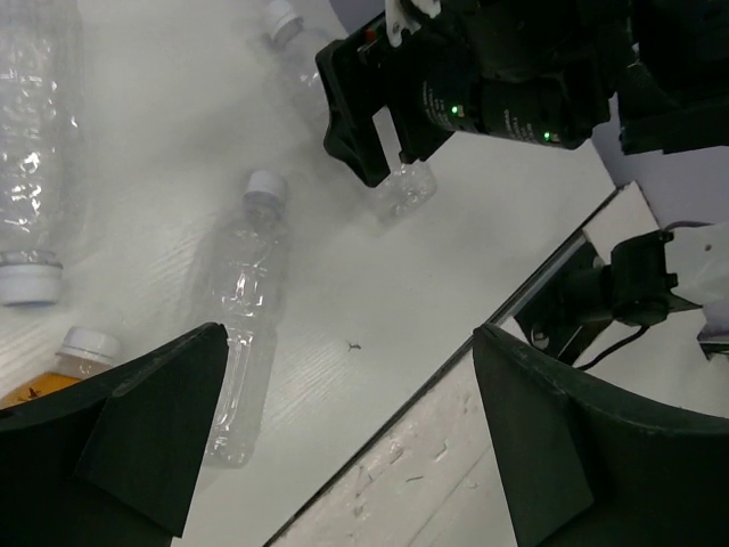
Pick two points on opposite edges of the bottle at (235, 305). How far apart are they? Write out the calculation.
Actual size: about 21.0 cm
Edges: (221, 466), (247, 187)
Apparent size = sqrt((247 - 221)^2 + (466 - 187)^2) = 280 px
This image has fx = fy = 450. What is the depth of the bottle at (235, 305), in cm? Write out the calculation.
Distance from the camera = focal length * actual size / apparent size = 450 * 21.0 / 280 = 33.8 cm
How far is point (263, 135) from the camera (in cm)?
38.7
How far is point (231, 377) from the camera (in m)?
0.334
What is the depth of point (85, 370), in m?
0.248
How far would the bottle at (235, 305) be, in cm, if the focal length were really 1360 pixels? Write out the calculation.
Distance from the camera = focal length * actual size / apparent size = 1360 * 21.0 / 280 = 102.0 cm
